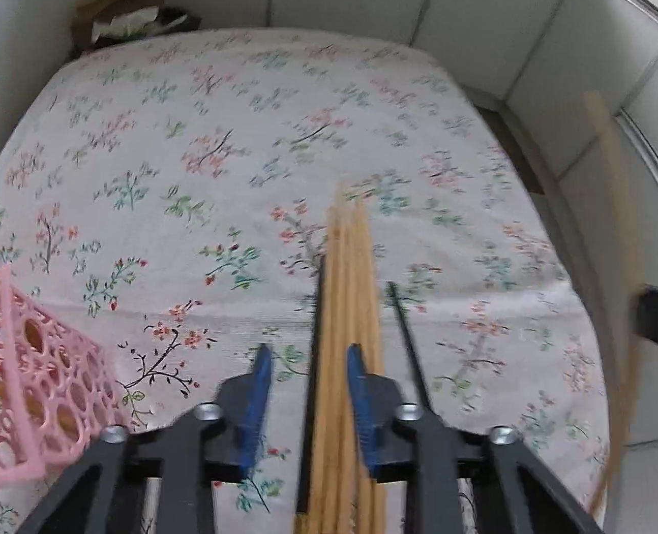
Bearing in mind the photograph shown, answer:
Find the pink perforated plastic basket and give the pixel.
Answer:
(6, 381)

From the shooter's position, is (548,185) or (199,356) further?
(548,185)

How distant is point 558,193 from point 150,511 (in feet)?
3.379

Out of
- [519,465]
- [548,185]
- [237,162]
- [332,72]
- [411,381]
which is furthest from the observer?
[548,185]

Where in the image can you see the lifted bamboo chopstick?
(631, 259)

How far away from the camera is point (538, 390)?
0.604 ft

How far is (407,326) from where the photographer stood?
0.192 meters

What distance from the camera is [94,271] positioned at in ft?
0.547

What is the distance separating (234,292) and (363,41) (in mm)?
388

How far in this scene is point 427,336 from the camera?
0.629ft

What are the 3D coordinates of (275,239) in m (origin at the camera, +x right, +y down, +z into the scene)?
(-0.034, -0.018, 0.202)

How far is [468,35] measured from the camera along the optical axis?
2.148 ft

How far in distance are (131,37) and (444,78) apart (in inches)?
19.81

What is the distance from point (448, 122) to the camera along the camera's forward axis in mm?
302

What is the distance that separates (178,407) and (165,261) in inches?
3.58

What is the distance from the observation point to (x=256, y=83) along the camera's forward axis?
10.80 inches

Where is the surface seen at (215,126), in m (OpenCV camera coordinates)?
(-0.096, -0.123, 0.239)

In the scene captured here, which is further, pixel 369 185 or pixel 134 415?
pixel 369 185

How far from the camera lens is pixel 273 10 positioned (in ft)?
1.932
